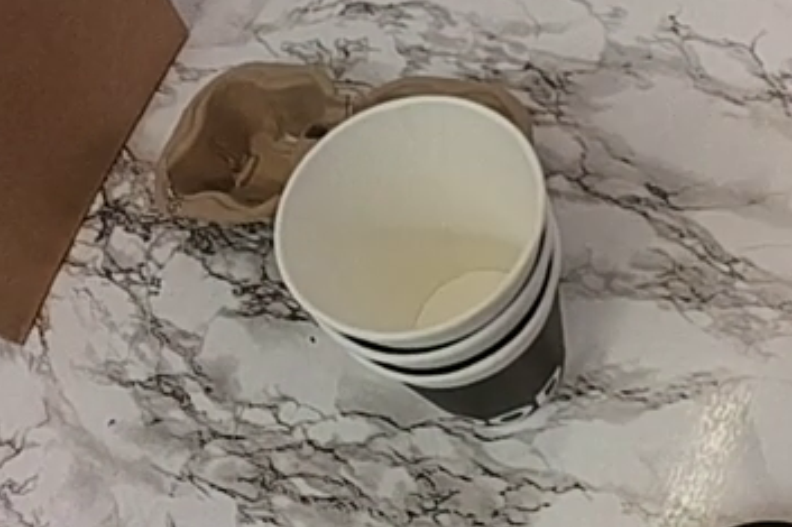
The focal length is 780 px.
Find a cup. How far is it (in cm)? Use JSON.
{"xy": [418, 241], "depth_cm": 31.0}
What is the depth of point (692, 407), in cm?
33.1
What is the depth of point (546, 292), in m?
0.253
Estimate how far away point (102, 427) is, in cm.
39.5
